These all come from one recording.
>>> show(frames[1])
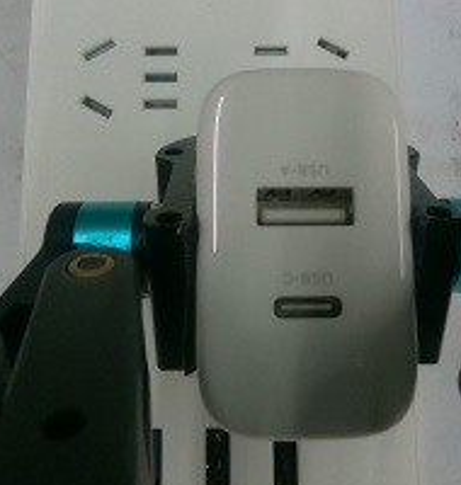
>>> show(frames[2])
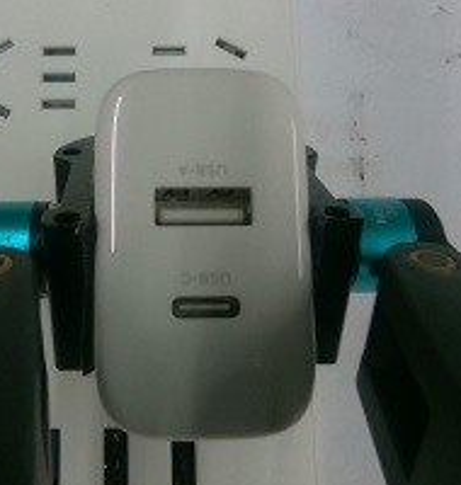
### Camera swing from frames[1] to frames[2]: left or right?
right

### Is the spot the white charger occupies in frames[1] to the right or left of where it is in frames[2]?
right

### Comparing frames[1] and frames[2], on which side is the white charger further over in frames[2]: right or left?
left

